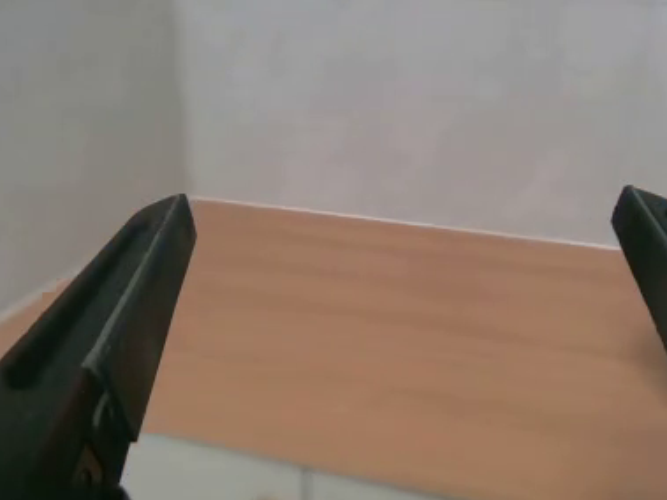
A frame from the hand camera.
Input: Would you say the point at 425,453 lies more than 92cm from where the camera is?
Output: nope
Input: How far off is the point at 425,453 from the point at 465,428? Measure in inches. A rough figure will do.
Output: Roughly 2in.
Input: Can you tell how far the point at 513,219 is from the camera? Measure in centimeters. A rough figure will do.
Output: About 101cm from the camera.
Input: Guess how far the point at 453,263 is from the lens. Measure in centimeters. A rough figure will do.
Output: That's 92cm.
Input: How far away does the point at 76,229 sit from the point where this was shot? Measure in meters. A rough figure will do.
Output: 0.86m, roughly.
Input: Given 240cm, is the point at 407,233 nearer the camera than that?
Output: yep
